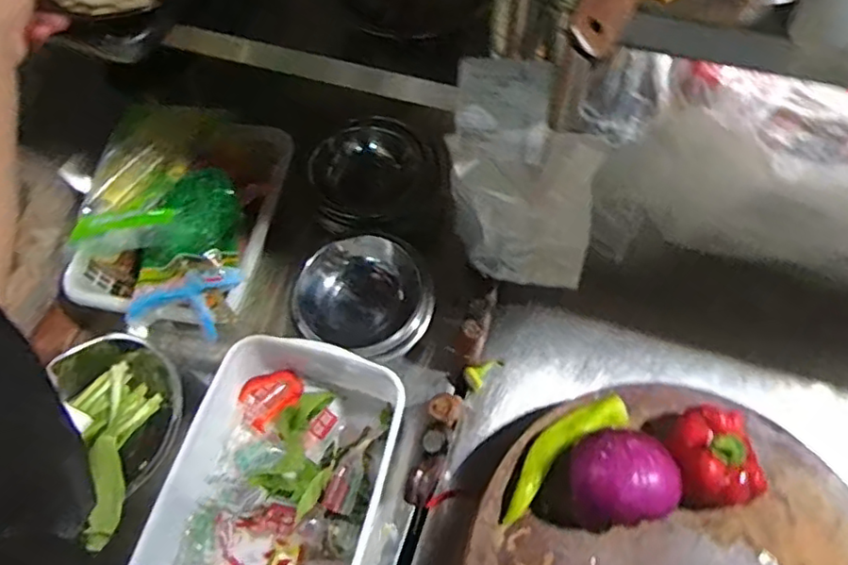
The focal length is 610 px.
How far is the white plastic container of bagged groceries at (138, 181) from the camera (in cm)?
82.4
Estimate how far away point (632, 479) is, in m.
0.543
